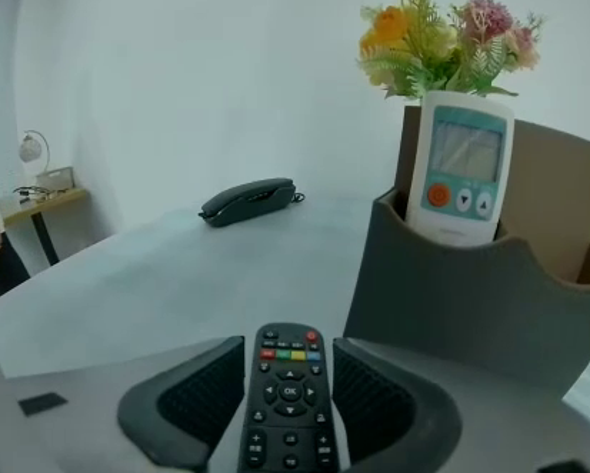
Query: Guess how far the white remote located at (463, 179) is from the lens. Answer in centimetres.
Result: Approx. 10.5 centimetres.
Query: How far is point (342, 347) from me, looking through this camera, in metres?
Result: Approx. 0.088 metres.
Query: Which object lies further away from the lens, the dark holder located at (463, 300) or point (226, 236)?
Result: Point (226, 236).
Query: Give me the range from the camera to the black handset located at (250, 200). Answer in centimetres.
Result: Approx. 36.4 centimetres.
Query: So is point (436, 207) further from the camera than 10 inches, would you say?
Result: Nope.
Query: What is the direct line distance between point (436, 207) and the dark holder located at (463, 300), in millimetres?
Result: Approx. 55 millimetres.
